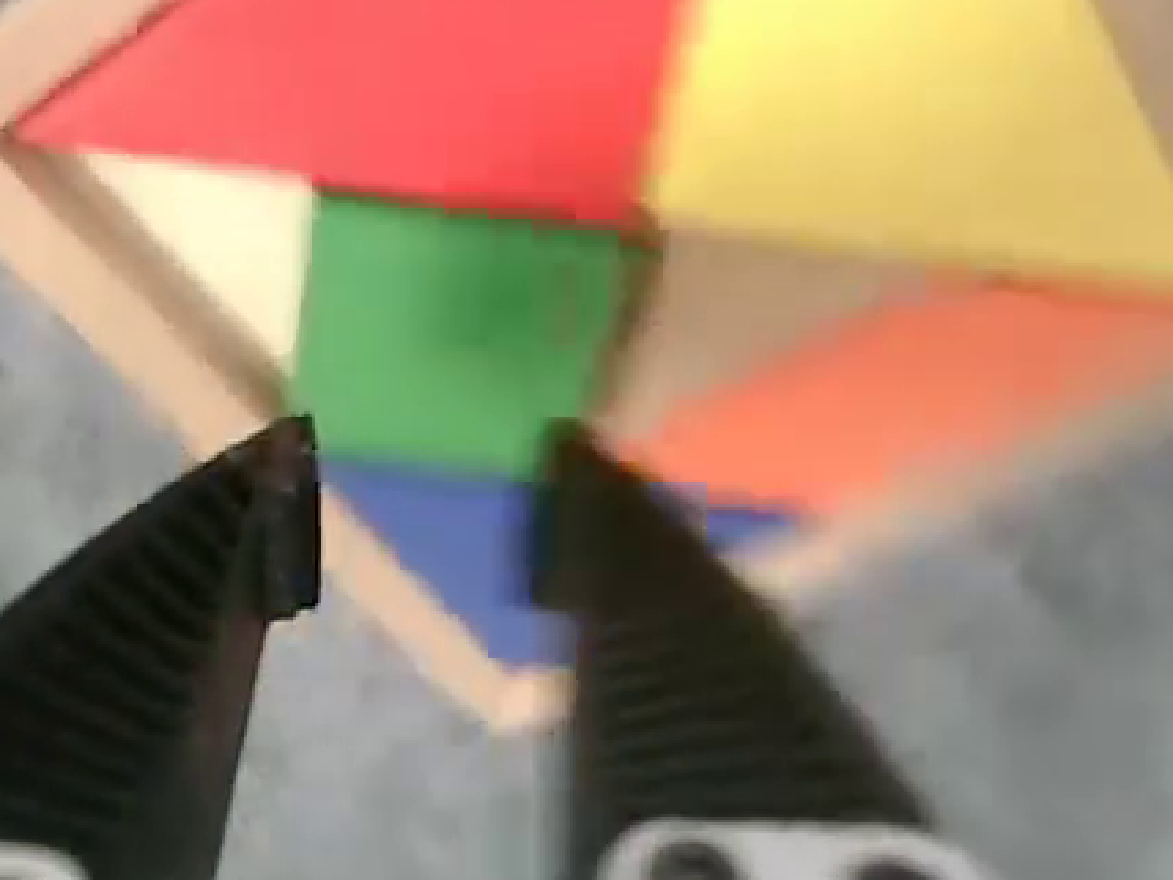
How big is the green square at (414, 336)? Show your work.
Real size ≈ 3.7 cm
Opposite edges: (303, 320), (601, 363)
Size in the image = √((601 - 303)² + (363 - 320)²) = 301 px
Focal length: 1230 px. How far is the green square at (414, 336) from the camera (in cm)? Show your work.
Distance = focal length · real size / size in the image = 1230 · 3.7 / 301 = 15.1 cm
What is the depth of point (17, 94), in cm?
13.8
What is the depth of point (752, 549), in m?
0.166
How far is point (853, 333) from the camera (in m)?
0.151
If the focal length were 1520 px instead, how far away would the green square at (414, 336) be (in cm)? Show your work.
Distance = focal length · real size / size in the image = 1520 · 3.7 / 301 = 18.7 cm
